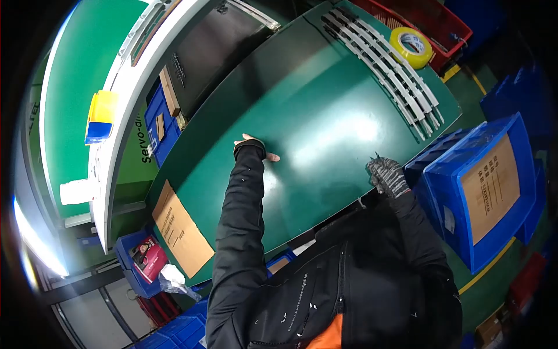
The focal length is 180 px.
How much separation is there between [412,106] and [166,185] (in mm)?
995

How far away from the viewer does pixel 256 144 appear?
412mm

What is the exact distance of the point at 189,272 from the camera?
2.396 feet

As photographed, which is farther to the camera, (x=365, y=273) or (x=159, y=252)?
(x=159, y=252)

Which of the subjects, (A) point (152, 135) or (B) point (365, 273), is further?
(A) point (152, 135)

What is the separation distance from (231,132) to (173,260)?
80.8cm

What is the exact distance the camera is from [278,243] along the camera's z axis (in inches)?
21.44

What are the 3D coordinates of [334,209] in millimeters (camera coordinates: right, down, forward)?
(125, 84, 474)

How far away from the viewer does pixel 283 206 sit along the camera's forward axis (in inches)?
20.94

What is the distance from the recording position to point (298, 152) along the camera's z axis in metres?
0.503

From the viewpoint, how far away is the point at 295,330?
0.158 m

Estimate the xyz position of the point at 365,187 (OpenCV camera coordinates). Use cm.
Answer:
(20.5, 2.5, 44.2)

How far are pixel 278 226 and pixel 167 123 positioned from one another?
81.6 centimetres

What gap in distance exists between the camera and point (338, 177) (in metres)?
0.466

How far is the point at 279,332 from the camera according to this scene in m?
0.161

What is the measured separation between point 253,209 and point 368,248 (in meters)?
0.230

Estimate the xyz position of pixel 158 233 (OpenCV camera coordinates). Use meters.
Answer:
(-0.794, 0.335, 0.832)

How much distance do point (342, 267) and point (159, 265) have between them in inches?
43.02

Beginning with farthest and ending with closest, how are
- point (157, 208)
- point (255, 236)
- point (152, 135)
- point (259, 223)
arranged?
point (152, 135)
point (157, 208)
point (259, 223)
point (255, 236)

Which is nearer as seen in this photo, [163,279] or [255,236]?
[255,236]

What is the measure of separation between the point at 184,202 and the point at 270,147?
18.57 inches

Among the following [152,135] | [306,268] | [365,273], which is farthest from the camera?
[152,135]

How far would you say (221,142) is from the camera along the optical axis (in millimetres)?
573
